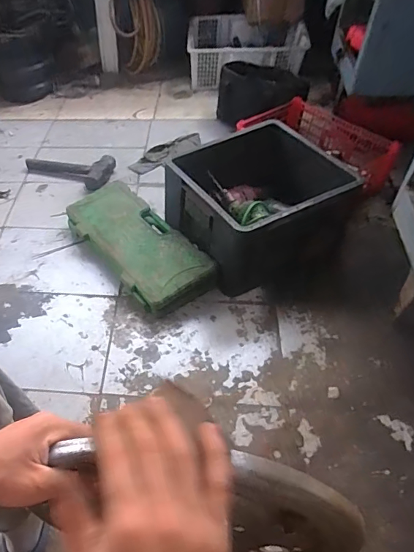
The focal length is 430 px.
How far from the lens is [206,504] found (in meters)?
0.23

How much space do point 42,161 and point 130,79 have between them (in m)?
0.76

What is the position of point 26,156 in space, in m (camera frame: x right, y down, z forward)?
(-0.698, -0.443, 1.617)

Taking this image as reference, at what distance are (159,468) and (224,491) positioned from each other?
42 mm

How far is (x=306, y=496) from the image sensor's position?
285 millimetres

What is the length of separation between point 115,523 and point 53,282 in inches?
40.46

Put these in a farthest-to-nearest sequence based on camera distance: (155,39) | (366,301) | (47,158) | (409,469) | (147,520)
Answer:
1. (155,39)
2. (47,158)
3. (366,301)
4. (409,469)
5. (147,520)

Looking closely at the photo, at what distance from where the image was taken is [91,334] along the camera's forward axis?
3.366 feet

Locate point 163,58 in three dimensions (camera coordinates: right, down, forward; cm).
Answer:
(-23.9, -99.1, 219.0)

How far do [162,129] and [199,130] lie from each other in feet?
0.57

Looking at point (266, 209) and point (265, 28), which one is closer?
point (266, 209)

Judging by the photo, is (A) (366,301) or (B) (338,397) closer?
(B) (338,397)

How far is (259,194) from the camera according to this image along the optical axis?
1363 millimetres

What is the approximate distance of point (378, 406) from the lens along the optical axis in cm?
94.6

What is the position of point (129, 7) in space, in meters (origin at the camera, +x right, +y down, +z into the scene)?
(-0.346, -1.061, 1.894)

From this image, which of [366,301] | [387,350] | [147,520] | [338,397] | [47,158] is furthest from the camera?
[47,158]

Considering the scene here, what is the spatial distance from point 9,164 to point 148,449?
5.213 ft

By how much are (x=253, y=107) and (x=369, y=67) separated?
37.9 centimetres

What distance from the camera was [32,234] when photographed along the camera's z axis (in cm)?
129.5

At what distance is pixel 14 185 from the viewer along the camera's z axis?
147.4cm

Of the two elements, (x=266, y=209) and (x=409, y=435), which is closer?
(x=409, y=435)

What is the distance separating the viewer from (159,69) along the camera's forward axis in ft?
7.28

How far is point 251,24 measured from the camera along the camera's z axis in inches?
82.87
